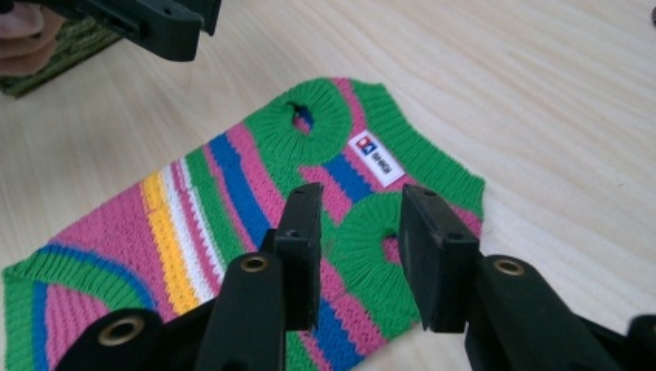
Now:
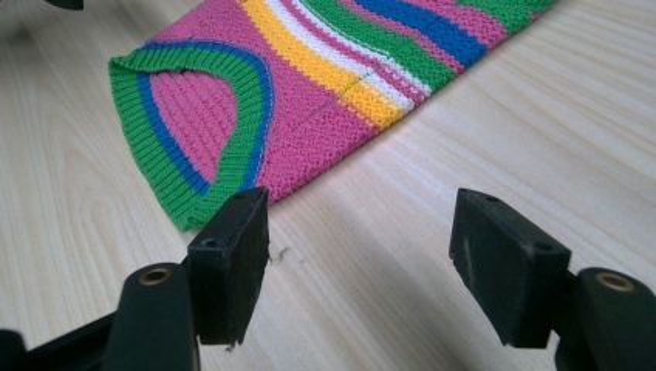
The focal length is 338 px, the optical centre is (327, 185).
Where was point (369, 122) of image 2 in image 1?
out of view
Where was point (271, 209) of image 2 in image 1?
out of view
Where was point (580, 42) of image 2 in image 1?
hidden
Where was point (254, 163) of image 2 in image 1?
out of view
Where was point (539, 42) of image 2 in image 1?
hidden
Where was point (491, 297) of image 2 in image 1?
on the gripper
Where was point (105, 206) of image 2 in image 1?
out of view
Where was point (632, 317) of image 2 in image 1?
on the gripper
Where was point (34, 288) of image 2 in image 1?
out of view
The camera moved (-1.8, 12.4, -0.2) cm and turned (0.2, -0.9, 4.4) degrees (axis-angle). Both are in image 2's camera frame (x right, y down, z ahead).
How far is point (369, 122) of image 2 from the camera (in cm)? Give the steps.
In image 1: out of view, so can't triangulate
Depth by eye: about 15.3 cm
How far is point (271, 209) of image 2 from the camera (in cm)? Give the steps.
In image 1: out of view, so can't triangulate
Depth by eye: about 15.5 cm
